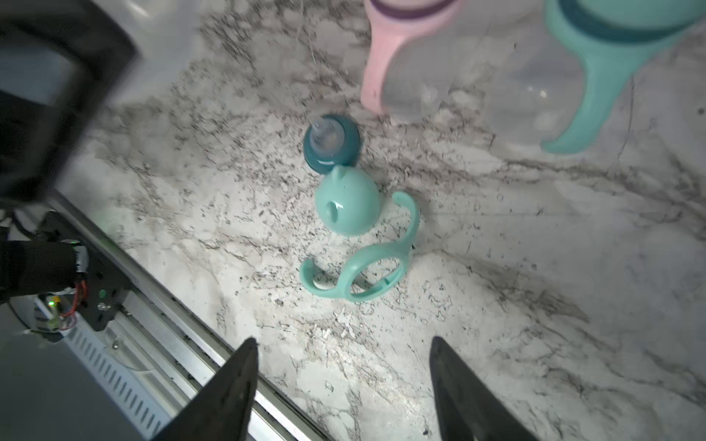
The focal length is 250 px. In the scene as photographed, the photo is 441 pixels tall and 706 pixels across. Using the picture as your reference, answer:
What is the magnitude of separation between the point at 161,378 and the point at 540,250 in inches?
17.14

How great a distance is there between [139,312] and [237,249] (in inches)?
6.20

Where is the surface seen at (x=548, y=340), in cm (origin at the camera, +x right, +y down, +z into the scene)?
(18.1, 10.5, 21.8)

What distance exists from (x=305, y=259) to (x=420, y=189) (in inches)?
5.75

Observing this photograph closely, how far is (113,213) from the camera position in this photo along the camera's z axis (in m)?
0.354

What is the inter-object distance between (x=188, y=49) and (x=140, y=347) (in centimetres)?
39.3

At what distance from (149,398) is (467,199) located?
0.423 m

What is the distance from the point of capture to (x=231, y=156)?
12.74 inches

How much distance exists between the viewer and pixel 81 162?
38.5 cm

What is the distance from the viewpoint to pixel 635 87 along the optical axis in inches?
9.16

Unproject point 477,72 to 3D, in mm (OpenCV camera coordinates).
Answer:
(146, -145, 270)

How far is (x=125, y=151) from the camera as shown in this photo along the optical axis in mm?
367

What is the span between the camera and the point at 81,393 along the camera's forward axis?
320mm

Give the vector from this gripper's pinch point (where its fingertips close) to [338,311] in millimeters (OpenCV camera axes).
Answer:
(-6, 46, 167)

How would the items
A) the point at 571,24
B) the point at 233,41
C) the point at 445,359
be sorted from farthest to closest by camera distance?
the point at 233,41
the point at 571,24
the point at 445,359

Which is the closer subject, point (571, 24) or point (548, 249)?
point (571, 24)

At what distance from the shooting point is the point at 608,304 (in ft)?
0.698

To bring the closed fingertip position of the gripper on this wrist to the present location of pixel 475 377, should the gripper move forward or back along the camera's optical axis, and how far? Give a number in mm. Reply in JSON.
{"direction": "back", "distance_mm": 19}

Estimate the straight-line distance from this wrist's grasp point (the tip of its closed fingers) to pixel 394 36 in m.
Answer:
0.178

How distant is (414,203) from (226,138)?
25.7 centimetres

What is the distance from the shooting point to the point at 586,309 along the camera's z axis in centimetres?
21.5

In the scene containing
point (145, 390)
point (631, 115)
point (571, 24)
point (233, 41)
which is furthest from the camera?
point (233, 41)

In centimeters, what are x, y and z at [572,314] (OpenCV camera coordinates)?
(20.1, 8.3, 21.7)

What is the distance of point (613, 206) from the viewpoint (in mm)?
223

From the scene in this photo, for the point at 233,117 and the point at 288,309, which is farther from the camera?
the point at 233,117

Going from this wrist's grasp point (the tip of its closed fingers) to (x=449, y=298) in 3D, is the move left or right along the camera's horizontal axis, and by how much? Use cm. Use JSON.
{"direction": "right", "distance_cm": 10.3}
